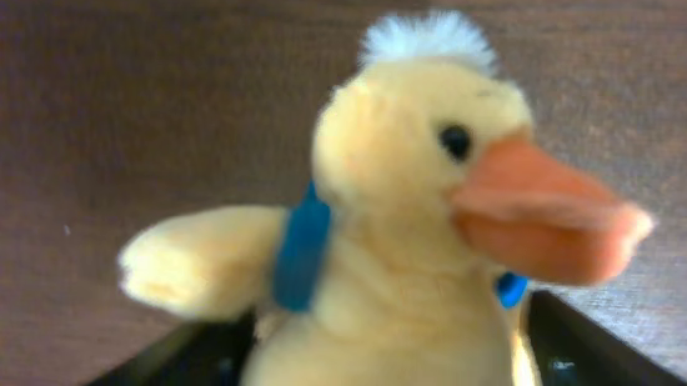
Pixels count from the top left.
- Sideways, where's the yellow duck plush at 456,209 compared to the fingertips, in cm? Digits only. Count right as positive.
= +1.2
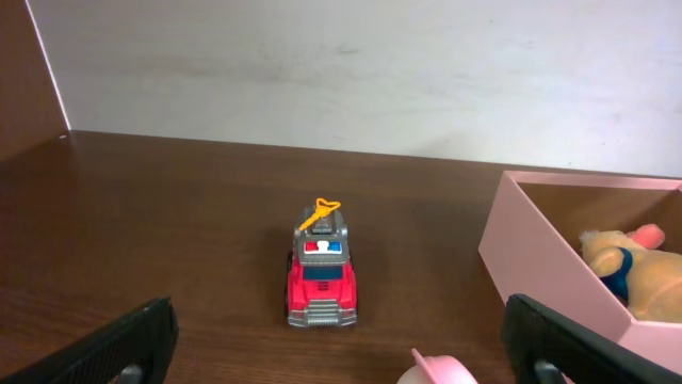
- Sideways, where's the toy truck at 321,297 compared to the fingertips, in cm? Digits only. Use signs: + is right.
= -1.7
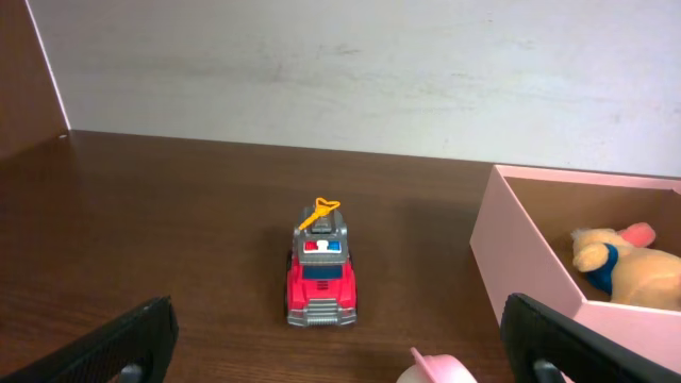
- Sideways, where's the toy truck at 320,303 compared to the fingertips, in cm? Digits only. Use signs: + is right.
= -1.7
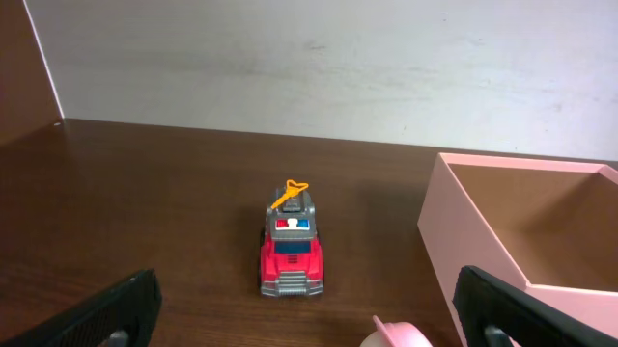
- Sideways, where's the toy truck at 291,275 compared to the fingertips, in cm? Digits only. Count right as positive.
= -1.7
